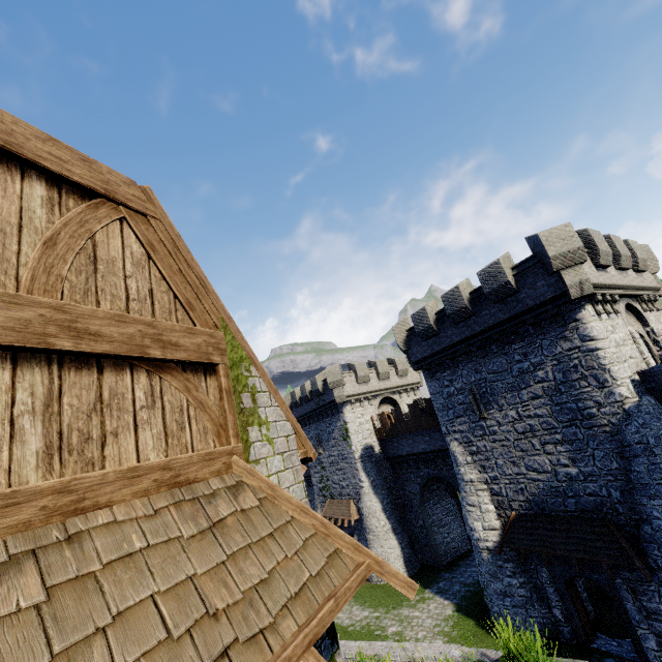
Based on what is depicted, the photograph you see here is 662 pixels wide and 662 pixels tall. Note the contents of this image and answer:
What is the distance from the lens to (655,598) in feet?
41.0

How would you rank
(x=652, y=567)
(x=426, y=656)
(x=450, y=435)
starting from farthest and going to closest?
(x=450, y=435)
(x=652, y=567)
(x=426, y=656)

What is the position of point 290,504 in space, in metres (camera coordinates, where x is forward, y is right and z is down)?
(3.23, -0.40, 1.69)

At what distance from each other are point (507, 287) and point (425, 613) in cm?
1977

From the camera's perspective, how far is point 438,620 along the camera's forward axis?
1903 centimetres

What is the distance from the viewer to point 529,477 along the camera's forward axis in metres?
16.2

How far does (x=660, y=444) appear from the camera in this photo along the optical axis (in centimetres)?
1207

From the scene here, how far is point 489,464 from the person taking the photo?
17.9 m

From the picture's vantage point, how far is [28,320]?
88.7 inches

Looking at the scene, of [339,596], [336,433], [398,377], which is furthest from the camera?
[398,377]

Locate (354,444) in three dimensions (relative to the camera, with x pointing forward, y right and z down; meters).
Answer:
(28.72, 2.02, 9.83)

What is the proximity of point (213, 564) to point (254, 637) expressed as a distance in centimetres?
51

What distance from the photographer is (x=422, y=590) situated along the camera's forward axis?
22766 mm

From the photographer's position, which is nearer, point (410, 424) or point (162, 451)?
point (162, 451)

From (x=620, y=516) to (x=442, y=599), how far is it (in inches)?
517

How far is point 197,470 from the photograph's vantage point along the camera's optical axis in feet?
9.52

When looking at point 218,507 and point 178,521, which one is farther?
point 218,507

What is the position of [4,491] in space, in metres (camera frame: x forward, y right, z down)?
(1.86, -1.83, 0.90)

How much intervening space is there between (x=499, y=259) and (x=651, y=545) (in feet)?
41.2

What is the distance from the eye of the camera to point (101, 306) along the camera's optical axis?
2820 millimetres

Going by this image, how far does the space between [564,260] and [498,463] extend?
35.1 ft

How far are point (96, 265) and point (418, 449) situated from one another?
26665 millimetres

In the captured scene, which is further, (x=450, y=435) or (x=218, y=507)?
(x=450, y=435)
